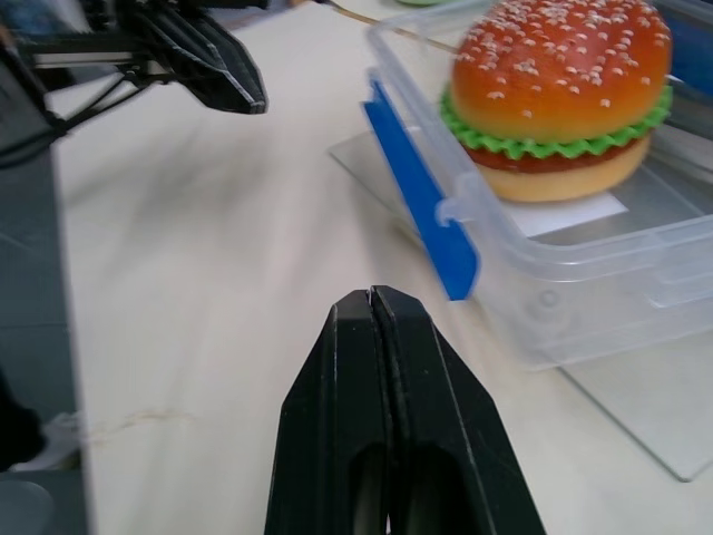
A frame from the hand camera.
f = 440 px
true distance the spot at pixel <548, 419> to the spot at pixel <348, 386> = 6 inches
true distance the spot at pixel <663, 504> to the spot at pixel <217, 323> = 8 inches
true distance the spot at pixel <217, 461> to the spot at pixel <82, 321> = 6 inches
range delta the spot at pixel <217, 323> minus the spot at pixel <217, 461> = 2 inches
